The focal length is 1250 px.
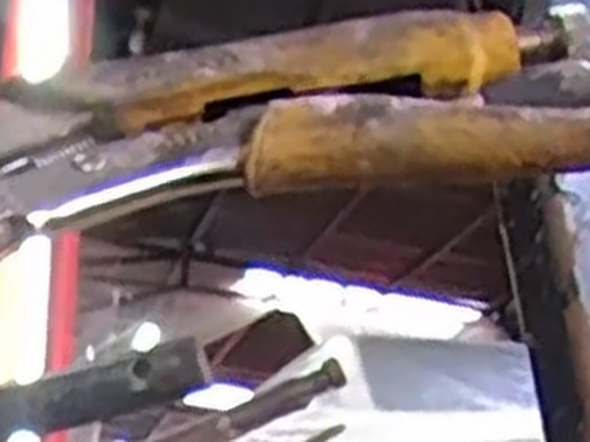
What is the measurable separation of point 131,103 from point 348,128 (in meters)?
0.051

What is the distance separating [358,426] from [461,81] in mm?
2307

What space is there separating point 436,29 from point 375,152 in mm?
47

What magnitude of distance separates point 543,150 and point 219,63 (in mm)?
79

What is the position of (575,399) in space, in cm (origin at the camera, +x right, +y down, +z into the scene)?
(15.5, 9.9, 70.1)

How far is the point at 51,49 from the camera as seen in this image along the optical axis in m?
2.647

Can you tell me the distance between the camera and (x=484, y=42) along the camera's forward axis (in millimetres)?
316

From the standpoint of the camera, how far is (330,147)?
0.285 meters

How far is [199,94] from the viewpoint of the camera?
0.296 meters

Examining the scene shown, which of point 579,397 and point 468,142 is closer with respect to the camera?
point 468,142

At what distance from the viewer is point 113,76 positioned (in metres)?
0.294

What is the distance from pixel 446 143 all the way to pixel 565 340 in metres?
0.465

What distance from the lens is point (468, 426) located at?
209.3 cm

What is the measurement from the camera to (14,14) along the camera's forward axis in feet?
8.759

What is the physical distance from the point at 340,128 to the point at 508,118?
0.125ft

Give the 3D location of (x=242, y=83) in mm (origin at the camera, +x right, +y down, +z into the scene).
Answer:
(-12, -33, 298)

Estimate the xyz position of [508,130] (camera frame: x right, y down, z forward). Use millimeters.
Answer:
(48, -20, 286)

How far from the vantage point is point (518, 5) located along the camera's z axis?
2.623 feet

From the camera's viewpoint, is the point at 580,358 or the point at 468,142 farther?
the point at 580,358

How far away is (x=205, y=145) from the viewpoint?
0.937ft
